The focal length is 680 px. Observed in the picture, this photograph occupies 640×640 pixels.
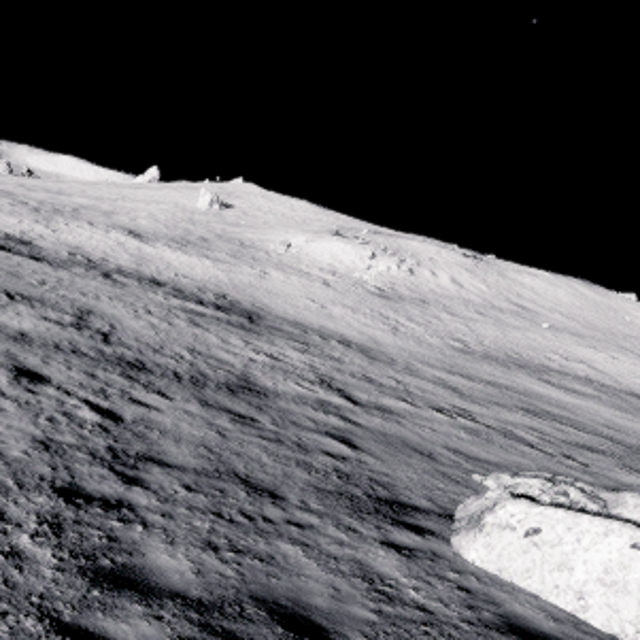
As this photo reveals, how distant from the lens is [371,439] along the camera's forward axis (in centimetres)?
1489

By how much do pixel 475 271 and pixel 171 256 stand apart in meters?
30.8

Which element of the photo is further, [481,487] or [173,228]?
[173,228]

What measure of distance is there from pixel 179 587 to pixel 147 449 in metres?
4.50

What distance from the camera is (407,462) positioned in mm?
13660

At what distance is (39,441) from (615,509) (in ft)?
35.7

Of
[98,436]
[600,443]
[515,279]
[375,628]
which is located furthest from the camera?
[515,279]

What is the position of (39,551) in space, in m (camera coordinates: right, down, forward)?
(-2.66, 2.22, 6.34)

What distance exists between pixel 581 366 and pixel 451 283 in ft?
57.7

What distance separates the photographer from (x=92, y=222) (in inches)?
2163

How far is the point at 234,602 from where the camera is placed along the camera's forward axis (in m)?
6.15

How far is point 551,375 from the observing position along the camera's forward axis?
38.8 metres

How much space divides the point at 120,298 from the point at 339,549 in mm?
20185

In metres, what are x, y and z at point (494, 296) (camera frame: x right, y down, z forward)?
(15.25, -1.81, 59.42)

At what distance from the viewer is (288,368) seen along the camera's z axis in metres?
21.0

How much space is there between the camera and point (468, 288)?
5955 cm

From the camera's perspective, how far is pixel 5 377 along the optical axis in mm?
12440

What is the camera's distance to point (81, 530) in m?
7.02

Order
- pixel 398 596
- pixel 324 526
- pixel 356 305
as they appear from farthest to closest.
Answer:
pixel 356 305, pixel 324 526, pixel 398 596

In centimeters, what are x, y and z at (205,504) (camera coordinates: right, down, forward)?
(-148, 242, 866)

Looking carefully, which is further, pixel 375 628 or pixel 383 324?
pixel 383 324

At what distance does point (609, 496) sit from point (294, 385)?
8.52m

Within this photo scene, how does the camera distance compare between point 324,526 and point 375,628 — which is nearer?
point 375,628
